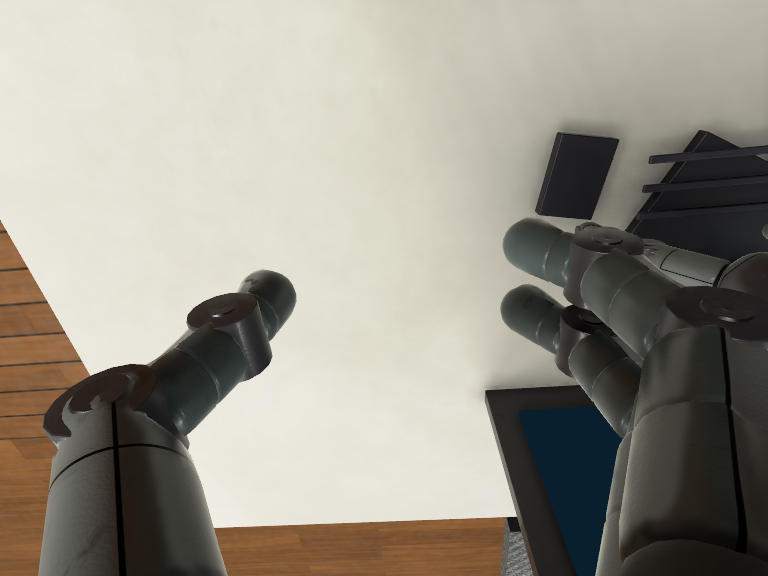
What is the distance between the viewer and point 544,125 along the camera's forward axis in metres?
0.476

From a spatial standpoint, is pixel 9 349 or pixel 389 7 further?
pixel 9 349

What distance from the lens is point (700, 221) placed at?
0.513 m

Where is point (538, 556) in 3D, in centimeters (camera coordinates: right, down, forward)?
(17.3, 30.1, 44.5)

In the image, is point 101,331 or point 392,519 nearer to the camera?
point 101,331

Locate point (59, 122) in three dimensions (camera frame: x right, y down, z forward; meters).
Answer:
(-0.395, -0.201, 0.484)

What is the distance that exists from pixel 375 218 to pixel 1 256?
1.588m

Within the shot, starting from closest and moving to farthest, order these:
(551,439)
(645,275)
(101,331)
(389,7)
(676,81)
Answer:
(645,275)
(389,7)
(676,81)
(551,439)
(101,331)

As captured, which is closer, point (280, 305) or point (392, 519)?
point (280, 305)

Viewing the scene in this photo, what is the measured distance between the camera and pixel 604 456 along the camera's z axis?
0.533 m

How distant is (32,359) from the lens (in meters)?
1.620

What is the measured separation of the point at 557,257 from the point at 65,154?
2.036 feet

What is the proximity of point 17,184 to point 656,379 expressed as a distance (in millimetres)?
713

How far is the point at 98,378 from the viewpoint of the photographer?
3.21 inches

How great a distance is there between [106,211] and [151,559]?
61.3 cm

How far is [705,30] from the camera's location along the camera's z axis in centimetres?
42.7

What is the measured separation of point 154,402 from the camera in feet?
0.258

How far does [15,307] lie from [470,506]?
1750 mm

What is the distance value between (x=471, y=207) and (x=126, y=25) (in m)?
0.446

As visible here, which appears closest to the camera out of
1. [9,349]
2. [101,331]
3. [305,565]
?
[101,331]

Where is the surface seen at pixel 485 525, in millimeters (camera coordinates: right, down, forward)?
(540, 1263, 2113)

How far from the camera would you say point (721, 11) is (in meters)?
0.419

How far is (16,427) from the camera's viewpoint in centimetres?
181.4
